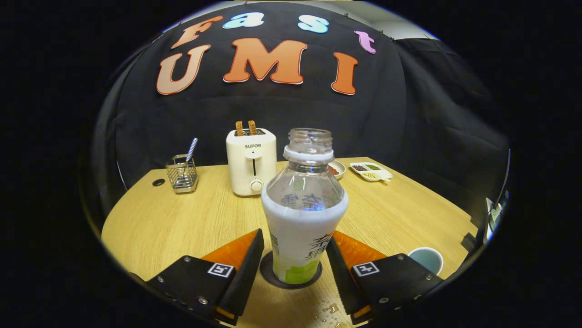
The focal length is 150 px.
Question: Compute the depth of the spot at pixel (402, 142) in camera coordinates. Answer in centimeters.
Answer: I'd say 91.1 cm.

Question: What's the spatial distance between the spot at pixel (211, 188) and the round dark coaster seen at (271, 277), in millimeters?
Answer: Approximately 306 mm.

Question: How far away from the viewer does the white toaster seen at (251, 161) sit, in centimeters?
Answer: Depth: 31.2 cm.

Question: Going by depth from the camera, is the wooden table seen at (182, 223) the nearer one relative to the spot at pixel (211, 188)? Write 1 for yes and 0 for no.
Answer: 1

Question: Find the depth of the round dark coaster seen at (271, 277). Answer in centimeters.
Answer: Estimated at 15.2 cm.

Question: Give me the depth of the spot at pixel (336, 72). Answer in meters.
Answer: It's about 0.578 m away.

